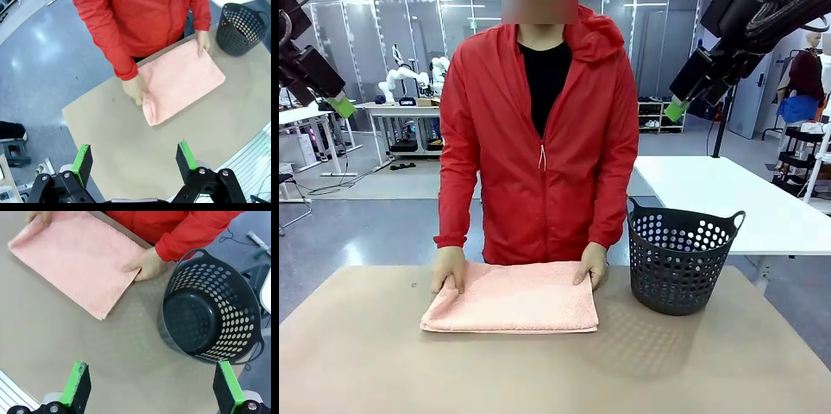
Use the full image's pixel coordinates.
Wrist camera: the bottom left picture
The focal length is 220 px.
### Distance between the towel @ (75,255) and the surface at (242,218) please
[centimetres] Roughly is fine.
194

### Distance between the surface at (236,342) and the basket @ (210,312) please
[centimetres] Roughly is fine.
16

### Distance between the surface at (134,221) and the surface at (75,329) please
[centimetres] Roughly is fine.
38

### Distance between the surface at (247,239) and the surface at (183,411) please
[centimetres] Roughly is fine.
185

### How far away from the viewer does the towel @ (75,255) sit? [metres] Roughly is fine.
0.66

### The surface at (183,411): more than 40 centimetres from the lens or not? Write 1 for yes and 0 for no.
1

